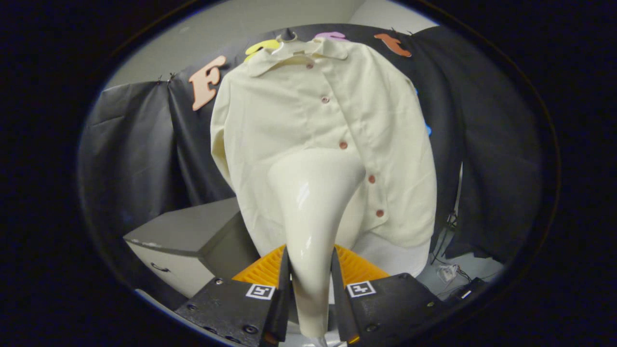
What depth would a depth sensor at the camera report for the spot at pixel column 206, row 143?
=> 23.8 inches
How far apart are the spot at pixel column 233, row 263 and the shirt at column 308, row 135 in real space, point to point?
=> 11.8 inches
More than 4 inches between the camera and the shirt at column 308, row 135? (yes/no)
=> yes
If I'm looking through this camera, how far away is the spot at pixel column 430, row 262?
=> 33.5 inches
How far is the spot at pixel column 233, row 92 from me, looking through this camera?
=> 10.0 inches
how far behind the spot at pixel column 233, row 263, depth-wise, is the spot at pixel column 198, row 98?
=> 12.2 inches
